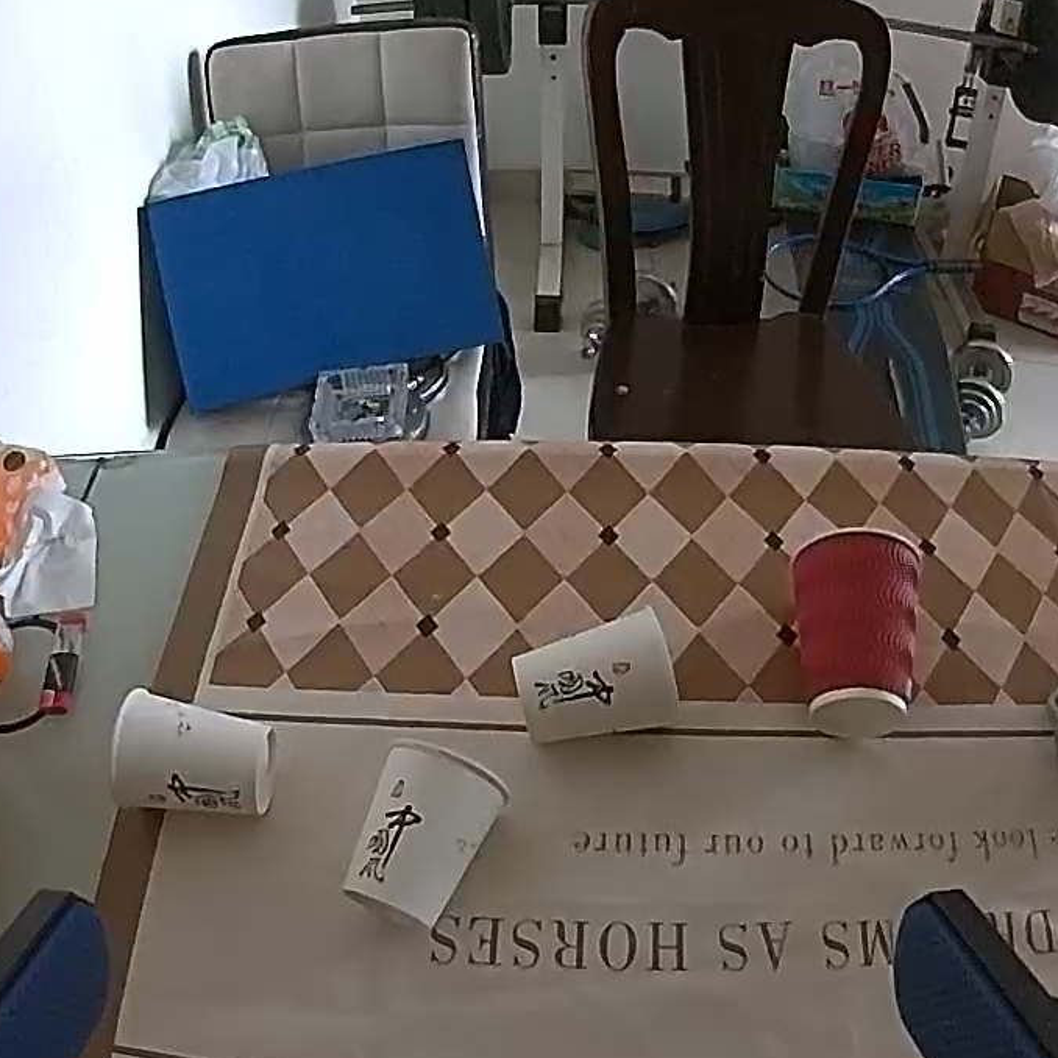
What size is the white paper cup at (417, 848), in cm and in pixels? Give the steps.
Real span ≈ 8.9 cm
Edge pixels: (392, 909), (457, 754)
Span in the image = √((457 - 392)² + (909 - 754)²) = 168 px
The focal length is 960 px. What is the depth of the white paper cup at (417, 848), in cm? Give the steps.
Distance from the camera = focal length · real span / span in the image = 960 · 8.9 / 168 = 50.9 cm
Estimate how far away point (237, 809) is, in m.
0.54
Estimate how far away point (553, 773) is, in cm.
57.4
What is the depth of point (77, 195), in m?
0.93
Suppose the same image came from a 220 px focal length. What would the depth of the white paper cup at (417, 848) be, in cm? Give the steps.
Distance from the camera = focal length · real span / span in the image = 220 · 8.9 / 168 = 11.7 cm
